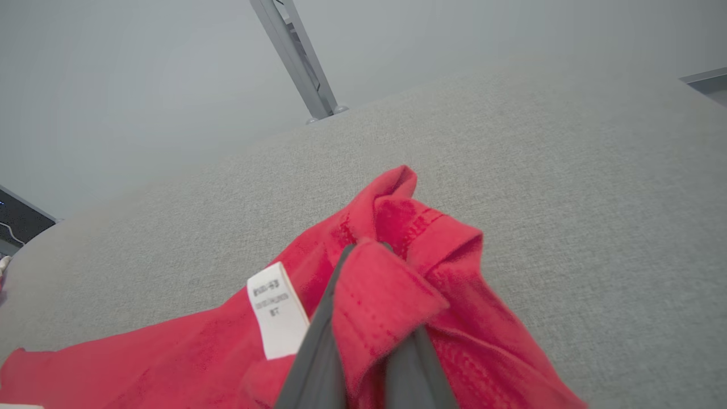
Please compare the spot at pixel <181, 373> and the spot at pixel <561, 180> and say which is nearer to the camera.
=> spot at pixel <181, 373>
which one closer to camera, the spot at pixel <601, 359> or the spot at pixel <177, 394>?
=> spot at pixel <601, 359>
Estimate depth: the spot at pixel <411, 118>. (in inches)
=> 11.2
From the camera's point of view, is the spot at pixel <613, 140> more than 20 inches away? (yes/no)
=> no
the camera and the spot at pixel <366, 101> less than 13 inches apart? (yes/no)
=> no
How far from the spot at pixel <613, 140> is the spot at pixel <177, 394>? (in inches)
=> 12.3
